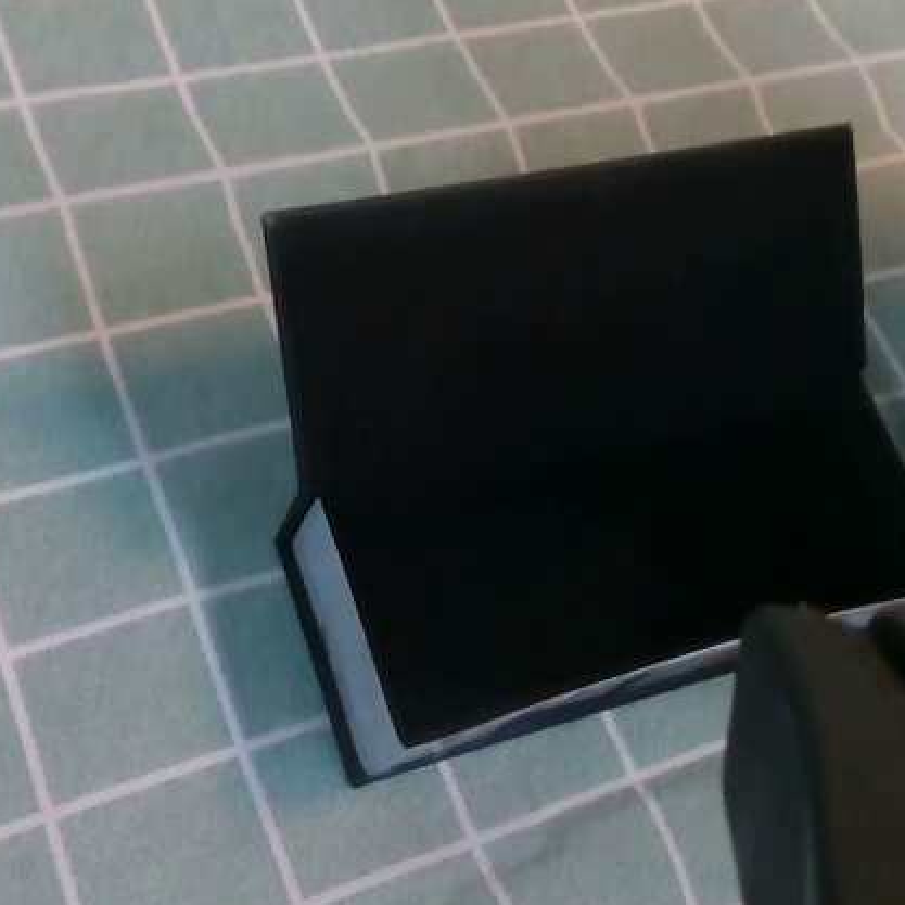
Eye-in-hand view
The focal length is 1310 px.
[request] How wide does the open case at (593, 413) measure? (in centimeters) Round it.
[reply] Close to 16 centimeters.
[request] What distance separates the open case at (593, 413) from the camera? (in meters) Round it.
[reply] Approximately 0.33 meters.
